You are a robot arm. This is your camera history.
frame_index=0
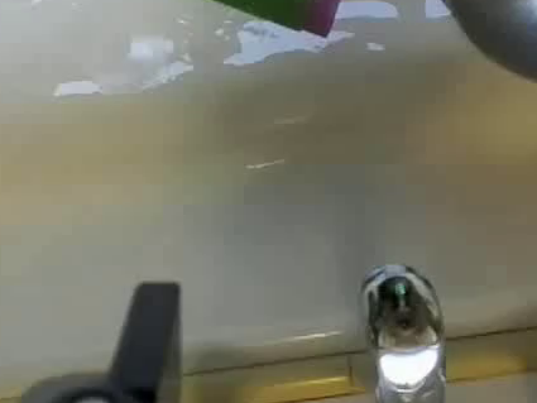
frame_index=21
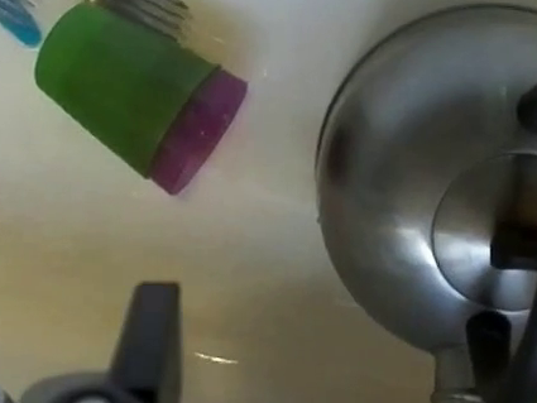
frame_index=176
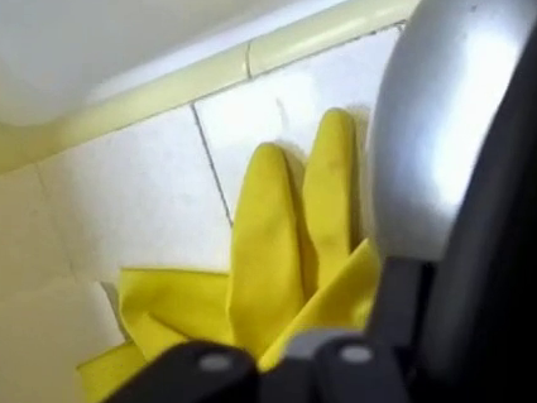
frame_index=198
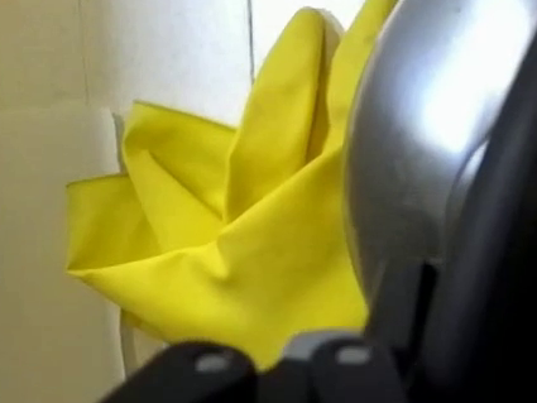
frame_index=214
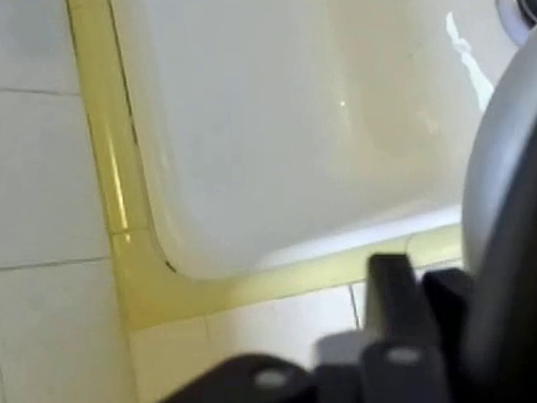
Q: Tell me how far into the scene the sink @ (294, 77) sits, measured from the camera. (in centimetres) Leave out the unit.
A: 66.3
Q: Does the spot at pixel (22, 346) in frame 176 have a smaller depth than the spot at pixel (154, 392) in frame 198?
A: nope
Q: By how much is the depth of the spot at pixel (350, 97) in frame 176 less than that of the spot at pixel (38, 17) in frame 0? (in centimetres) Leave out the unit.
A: 25.8
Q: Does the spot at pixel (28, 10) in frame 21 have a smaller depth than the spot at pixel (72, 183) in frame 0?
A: yep
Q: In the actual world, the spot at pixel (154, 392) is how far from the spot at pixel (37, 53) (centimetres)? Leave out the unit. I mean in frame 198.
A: 43.2
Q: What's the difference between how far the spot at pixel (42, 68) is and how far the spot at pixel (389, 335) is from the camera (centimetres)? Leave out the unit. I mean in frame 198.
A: 38.0
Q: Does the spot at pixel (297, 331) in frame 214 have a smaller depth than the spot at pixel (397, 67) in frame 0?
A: yep
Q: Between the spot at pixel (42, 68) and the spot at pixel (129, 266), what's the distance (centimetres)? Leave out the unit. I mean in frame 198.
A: 15.2
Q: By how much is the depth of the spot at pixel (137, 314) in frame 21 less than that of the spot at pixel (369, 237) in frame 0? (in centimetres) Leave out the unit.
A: 53.1
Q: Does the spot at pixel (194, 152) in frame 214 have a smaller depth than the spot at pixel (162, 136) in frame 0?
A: yep
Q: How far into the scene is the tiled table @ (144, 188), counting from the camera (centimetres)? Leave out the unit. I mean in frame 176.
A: 45.9
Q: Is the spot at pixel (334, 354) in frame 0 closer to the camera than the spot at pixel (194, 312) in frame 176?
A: nope
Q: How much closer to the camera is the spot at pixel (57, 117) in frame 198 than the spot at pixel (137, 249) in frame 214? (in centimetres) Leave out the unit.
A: 8.5
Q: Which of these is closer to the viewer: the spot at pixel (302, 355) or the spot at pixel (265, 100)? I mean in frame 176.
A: spot at pixel (302, 355)
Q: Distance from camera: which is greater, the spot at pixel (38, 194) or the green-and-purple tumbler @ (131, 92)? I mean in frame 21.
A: spot at pixel (38, 194)
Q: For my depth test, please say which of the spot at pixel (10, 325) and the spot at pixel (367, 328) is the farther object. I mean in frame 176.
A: spot at pixel (10, 325)
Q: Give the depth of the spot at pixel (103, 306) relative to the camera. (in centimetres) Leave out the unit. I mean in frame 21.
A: 60.1
